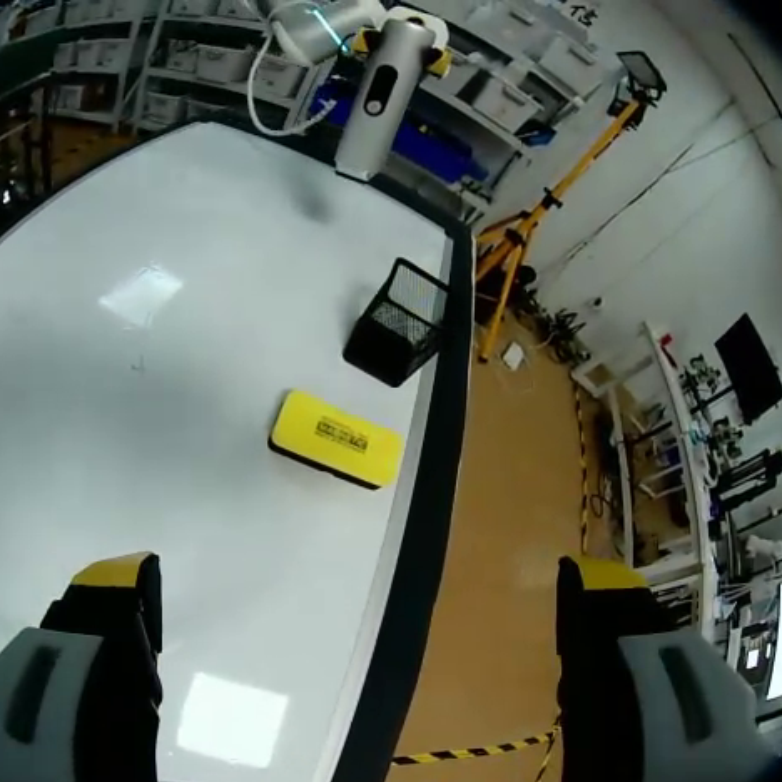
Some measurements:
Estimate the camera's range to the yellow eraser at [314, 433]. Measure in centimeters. 28.6
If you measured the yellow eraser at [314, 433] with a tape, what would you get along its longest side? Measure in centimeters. 11.1
